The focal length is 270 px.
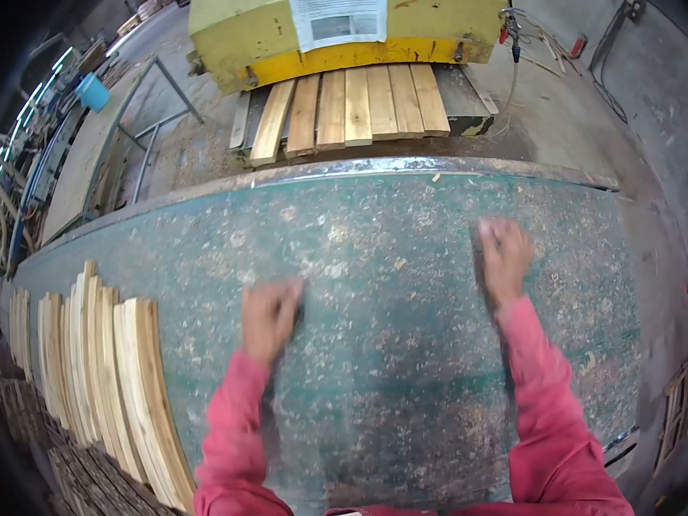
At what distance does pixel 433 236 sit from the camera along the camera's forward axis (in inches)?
17.74

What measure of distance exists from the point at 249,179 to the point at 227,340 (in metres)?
0.326

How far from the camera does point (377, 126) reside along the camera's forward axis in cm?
50.4

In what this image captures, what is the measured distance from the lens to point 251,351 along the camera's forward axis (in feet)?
1.095

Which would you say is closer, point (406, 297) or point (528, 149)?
point (406, 297)

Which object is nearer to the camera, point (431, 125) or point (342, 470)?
point (342, 470)

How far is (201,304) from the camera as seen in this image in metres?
0.458

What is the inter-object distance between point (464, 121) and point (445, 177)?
218mm

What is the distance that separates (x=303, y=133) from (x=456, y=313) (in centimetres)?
46.7

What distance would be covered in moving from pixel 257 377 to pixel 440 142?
4.800 ft

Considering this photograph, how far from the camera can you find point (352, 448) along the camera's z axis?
0.363m

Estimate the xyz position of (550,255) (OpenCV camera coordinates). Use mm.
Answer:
(409, -9, 412)

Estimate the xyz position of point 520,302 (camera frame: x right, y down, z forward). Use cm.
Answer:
(25.4, 6.3, 31.8)

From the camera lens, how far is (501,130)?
4.380 ft

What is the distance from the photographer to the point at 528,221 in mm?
437

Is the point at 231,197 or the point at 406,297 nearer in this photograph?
the point at 406,297

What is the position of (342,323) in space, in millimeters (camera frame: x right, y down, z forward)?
(-4, 107, 430)

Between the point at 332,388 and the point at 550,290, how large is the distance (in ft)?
1.470

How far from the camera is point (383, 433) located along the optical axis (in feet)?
1.211

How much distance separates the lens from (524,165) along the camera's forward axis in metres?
0.467

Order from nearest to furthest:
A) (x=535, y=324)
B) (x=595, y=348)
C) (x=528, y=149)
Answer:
(x=535, y=324), (x=595, y=348), (x=528, y=149)

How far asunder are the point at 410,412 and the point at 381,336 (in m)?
0.141

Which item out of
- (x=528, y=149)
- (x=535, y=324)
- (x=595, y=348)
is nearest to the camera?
(x=535, y=324)
